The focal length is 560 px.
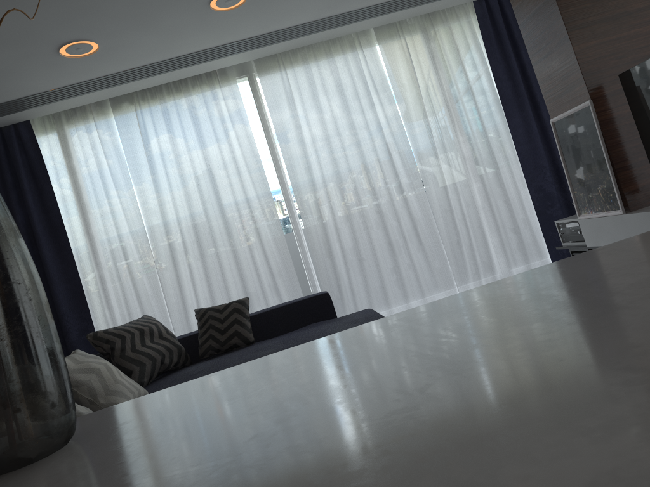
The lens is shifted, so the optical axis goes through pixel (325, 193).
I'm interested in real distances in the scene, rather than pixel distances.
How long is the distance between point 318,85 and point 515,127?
1.80m

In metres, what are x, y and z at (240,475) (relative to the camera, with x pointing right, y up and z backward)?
(-0.05, -0.15, -0.30)

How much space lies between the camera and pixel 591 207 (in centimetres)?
360

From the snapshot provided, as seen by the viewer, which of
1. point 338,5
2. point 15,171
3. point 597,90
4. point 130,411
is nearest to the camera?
point 130,411

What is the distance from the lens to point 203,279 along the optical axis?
4761 mm

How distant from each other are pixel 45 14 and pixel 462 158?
3.39 meters

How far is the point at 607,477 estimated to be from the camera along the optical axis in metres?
0.20

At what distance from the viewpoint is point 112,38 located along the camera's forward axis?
370 cm

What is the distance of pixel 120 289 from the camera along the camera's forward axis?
15.3ft

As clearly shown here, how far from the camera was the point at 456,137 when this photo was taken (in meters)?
4.96

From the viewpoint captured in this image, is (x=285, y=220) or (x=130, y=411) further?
(x=285, y=220)

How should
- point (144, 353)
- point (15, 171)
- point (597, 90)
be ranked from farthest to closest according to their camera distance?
point (15, 171), point (144, 353), point (597, 90)

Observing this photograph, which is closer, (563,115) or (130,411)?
(130,411)

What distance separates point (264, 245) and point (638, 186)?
2.83m

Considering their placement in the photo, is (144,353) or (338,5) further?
(338,5)

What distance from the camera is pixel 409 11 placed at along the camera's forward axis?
4.87 metres

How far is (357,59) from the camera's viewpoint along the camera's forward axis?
4.97m

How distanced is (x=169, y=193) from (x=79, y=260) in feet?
3.01

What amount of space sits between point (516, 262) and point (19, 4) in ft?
13.7

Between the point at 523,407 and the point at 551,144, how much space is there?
5172 mm

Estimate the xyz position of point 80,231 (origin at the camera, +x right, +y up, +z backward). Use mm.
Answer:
(-2072, -324, -4748)

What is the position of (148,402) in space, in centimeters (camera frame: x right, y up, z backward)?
(-19, -22, -59)

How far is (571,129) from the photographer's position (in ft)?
11.8
